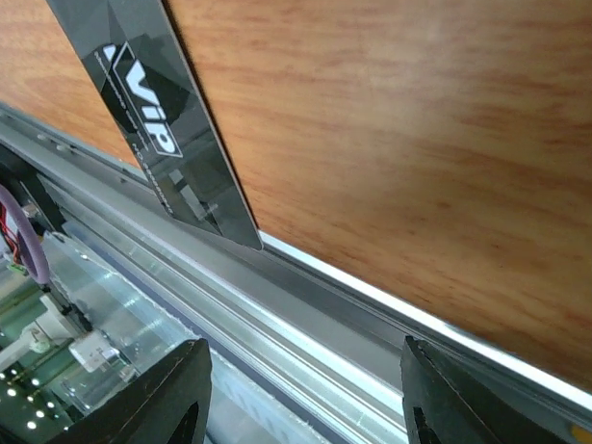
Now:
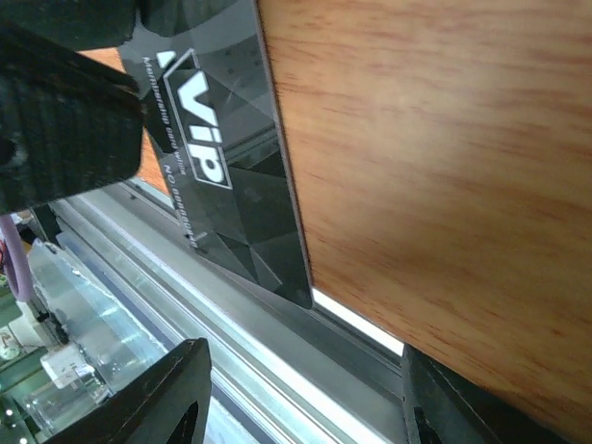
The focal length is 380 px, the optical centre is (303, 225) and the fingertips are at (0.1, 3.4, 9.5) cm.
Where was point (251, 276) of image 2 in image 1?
[217, 231]
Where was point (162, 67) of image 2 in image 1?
[109, 60]
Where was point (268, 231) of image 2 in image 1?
[217, 188]
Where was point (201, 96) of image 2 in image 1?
[143, 81]
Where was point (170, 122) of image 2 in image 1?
[127, 106]
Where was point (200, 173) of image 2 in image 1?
[159, 147]
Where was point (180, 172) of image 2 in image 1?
[144, 149]
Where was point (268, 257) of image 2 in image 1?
[222, 210]
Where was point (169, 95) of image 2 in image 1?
[121, 83]
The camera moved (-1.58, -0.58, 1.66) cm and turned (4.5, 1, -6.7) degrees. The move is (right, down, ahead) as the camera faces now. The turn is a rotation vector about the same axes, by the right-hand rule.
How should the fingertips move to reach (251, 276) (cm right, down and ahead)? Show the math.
Match in image 1: (217, 231)
Lens distortion: small
With the camera's turn undone = (217, 231) rotated by (-4.5, -1, 6.7) degrees = (208, 250)
Parallax in x = 208 - 251 = -43 px
Pixels from centre = 208 - 303 = -95 px
Depth = (focal length * move right - pixels from centre * move ahead) / parallax = (380 * (-1.58) - (-95) * 1.66) / (-43) = (-600.4 - (-157.7)) / (-43) = -442.7 / (-43) = 10.3 cm
Right of the camera = (x - centre x) * depth / focal length = (251 - 303) * 10.3 / 380 = -1.4 cm
Down from the camera = (y - centre y) * depth / focal length = (276 - 225) * 10.3 / 380 = 1.4 cm
Offset = (right, down, depth) - fingertips = (-1.4, 1.4, 10.3) - (0.1, 3.4, 9.5) = (-1.5, -2.0, 0.8) cm
Would the fingertips close on that exact spot? no
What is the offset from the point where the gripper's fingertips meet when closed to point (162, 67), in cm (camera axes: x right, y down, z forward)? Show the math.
Match in image 1: (109, 60)
Lens distortion: small
With the camera's turn undone = (109, 60) rotated by (-4.5, -1, 6.7) degrees = (125, 72)
Parallax in x = 125 - 162 = -37 px
Pixels from centre = 125 - 303 = -178 px
Depth = (focal length * move right - pixels from centre * move ahead) / parallax = (380 * (-1.58) - (-178) * 1.66) / (-37) = (-600.4 - (-295.48)) / (-37) = -304.92 / (-37) = 8.2 cm
Right of the camera = (x - centre x) * depth / focal length = (162 - 303) * 8.2 / 380 = -3.0 cm
Down from the camera = (y - centre y) * depth / focal length = (67 - 225) * 8.2 / 380 = -3.4 cm
Offset = (right, down, depth) - fingertips = (-3.0, -3.4, 8.2) - (0.1, 3.4, 9.5) = (-3.1, -6.8, -1.3) cm
Would the fingertips close on that exact spot? no
